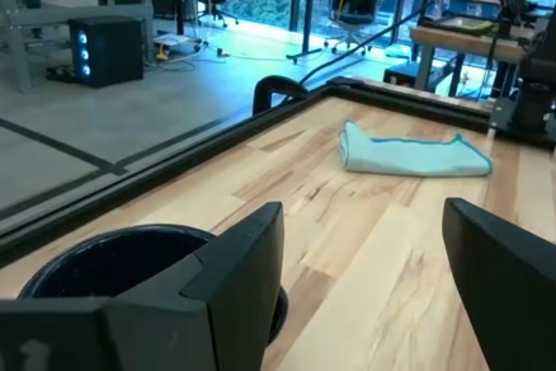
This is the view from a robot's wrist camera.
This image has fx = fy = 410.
tip-to-black mug at pixel (x=142, y=263) offset (m) = left: 0.12, then down: 0.09, then forward: 0.11
